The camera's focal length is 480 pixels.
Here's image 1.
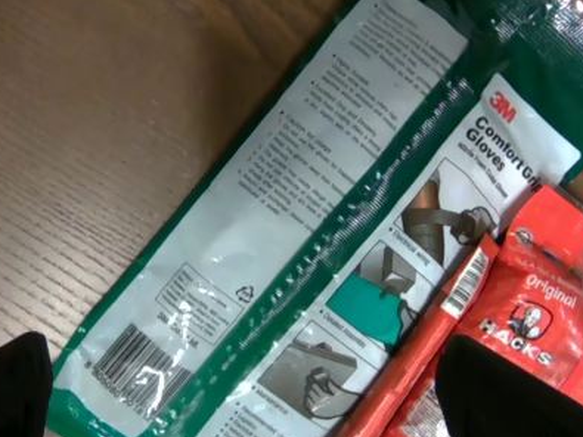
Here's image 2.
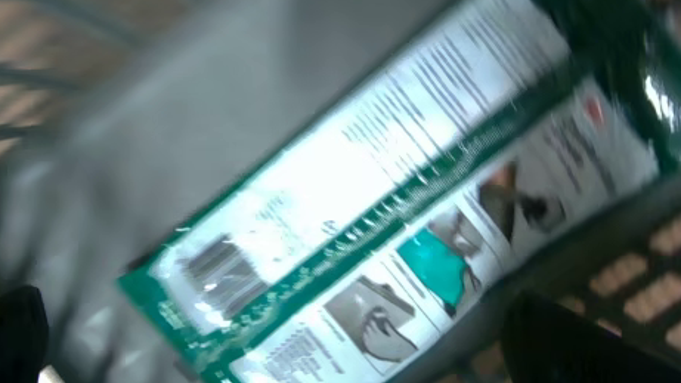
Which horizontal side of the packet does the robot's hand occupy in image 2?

left

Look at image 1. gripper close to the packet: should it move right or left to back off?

left

